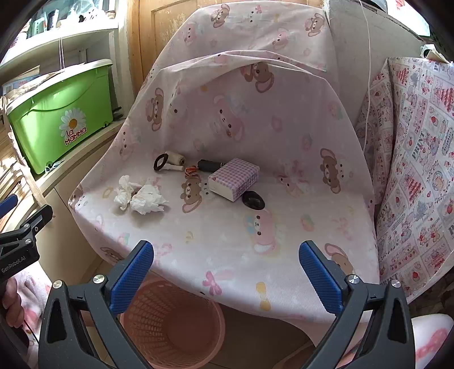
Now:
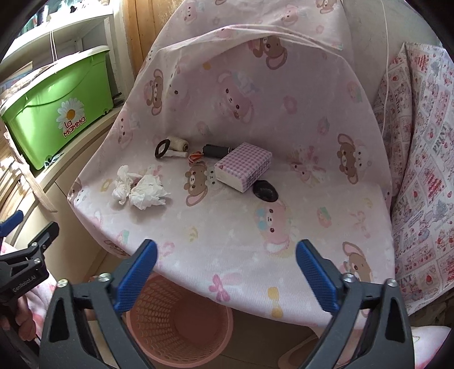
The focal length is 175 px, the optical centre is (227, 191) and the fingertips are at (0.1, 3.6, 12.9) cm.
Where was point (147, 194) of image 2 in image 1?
[147, 201]
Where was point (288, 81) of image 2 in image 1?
[275, 102]
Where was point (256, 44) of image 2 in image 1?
[247, 69]
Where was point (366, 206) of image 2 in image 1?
[348, 213]
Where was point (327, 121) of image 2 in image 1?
[310, 138]
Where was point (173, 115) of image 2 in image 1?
[172, 131]
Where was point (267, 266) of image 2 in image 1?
[256, 264]
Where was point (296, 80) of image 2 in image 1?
[282, 102]
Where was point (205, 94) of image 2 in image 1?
[202, 114]
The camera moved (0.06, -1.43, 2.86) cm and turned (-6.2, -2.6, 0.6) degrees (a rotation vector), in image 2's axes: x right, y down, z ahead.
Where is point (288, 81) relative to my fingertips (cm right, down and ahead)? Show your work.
Match in image 1: (275, 102)
Lens distortion: too large to triangulate
Depth by eye ≈ 18.8 cm
Right of the camera ≈ 8.2 cm
Down from the camera ≈ -14.7 cm
From the fingertips = (right, down, depth) − fingertips = (8.2, -14.7, 18.8) − (0.1, 3.6, 12.9) = (8.1, -18.3, 5.9) cm
Between the fingers? no
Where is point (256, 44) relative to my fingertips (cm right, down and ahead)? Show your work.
Match in image 1: (247, 69)
Lens distortion: too large to triangulate
Depth by eye ≈ 16.2 cm
Right of the camera ≈ 3.8 cm
Down from the camera ≈ -18.9 cm
From the fingertips = (right, down, depth) − fingertips = (3.8, -18.9, 16.2) − (0.1, 3.6, 12.9) = (3.7, -22.5, 3.3) cm
Between the fingers? no
